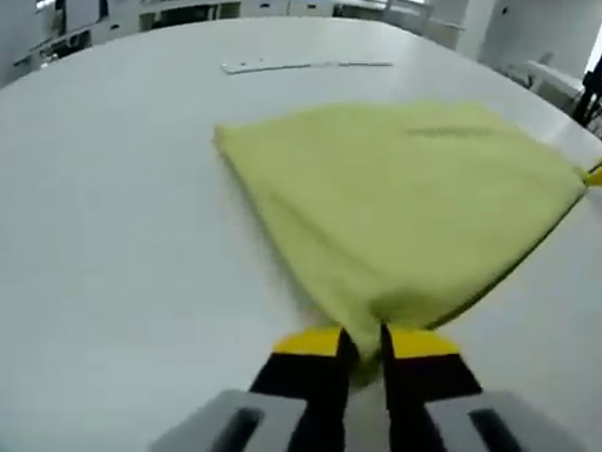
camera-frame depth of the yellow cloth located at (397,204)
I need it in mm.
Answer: 183 mm
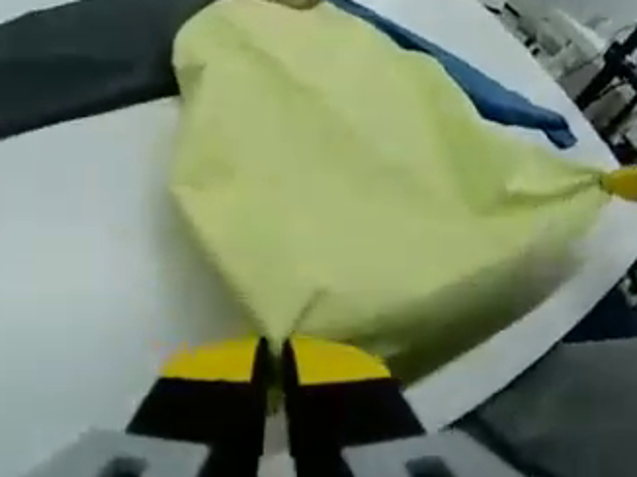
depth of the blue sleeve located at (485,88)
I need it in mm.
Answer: 470 mm
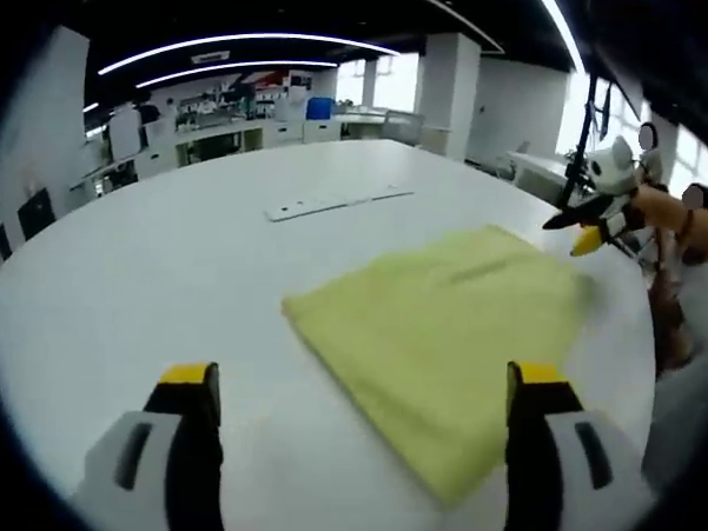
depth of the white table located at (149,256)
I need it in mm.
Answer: 271 mm
